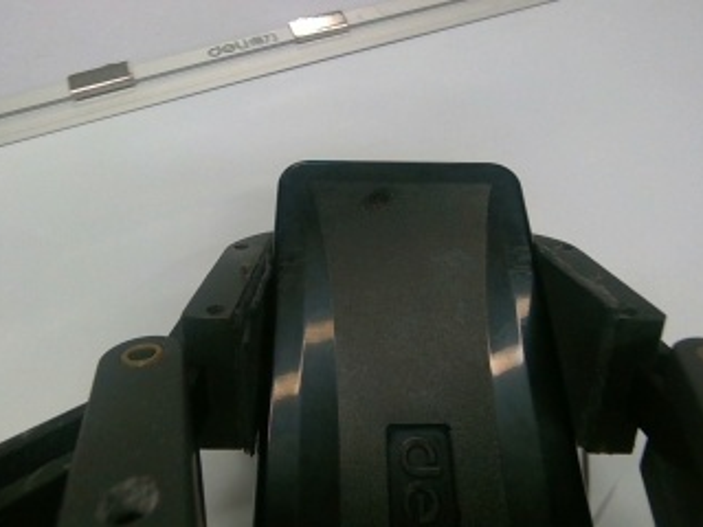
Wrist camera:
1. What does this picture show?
A black gripper holds a dark, rounded-corner object over a white surface, with a pale strip bearing two shiny metal pieces lying beyond it.
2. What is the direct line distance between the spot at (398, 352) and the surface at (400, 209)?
approximately 2.7 cm
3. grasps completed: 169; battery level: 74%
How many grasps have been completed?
169 grasps have been completed.
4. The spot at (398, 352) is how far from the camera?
approximately 7.4 cm
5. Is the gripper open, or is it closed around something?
Closed around an object
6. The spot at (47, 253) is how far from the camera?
approximately 12.2 cm
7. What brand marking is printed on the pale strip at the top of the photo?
deli
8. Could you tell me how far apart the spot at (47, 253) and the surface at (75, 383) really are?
approximately 3.6 cm
